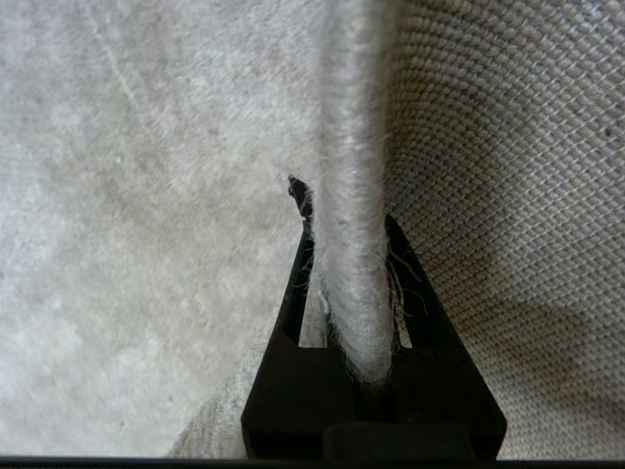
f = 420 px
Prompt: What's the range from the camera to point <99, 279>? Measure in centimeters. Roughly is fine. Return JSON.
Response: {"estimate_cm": 36}

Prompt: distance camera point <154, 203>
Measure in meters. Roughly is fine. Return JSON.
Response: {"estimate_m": 0.30}

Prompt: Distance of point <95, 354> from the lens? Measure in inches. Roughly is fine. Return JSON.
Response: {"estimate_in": 16}

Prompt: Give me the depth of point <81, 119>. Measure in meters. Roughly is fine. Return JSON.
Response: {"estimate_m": 0.29}

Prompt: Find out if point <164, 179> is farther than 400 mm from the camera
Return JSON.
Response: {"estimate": false}

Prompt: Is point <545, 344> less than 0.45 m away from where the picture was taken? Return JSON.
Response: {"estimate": true}

